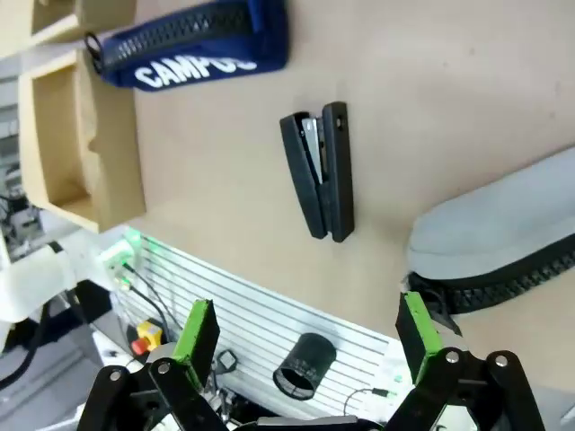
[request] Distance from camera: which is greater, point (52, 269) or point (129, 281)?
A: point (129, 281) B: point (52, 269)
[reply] A
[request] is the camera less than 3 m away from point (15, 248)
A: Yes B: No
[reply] A
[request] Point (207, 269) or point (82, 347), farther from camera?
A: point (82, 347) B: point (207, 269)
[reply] A
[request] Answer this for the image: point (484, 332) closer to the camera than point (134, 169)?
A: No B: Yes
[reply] B
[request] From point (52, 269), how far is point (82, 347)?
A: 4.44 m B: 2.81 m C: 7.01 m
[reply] B
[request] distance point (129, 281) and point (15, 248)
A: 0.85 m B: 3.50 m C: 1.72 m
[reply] C
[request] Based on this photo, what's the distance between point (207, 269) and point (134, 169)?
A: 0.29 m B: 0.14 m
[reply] A
